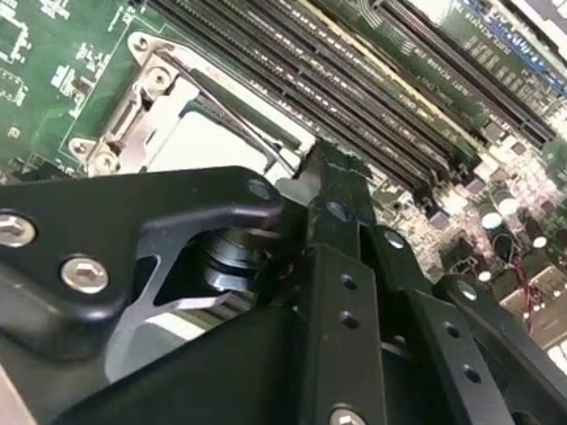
Measure how far the spot at [217, 247] and the spot at [500, 274] are from each other. Use centimetres. Number only.

18.7

The spot at [553, 200] from the spot at [135, 67], distance in centimetres? Number only.

18.4

For this image, determine the depth of the spot at [135, 67]. Use centimetres. Number only.

20.1

how far is it the spot at [151, 89] to the spot at [76, 235]
Use centimetres. Number only.

13.8

I'm trying to figure out if the spot at [553, 200] or the spot at [519, 420] is closer to the camera. Which?

spot at [519, 420]

The spot at [500, 274] vs the spot at [76, 235]: is the first one farther from the camera? (Y/N)

Y.

How far back from the lens is the spot at [217, 247] in centimetres? Number only.

10.6

Let me know the depth of the spot at [151, 89]. Use centimetres. Number only.

20.2

